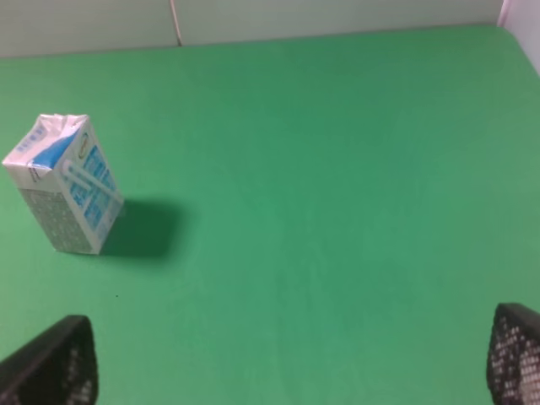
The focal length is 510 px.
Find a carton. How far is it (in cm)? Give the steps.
Location: (68, 188)
Edges: (35, 123), (105, 240)
Apparent span = sqrt((105 - 35)^2 + (240 - 123)^2) = 136 px
Physical span ≈ 11.3 cm
Distance = focal length * physical span / apparent span = 510 * 11.3 / 136 = 42.4 cm
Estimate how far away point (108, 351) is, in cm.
38.6
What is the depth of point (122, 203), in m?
0.479
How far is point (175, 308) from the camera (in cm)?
40.7
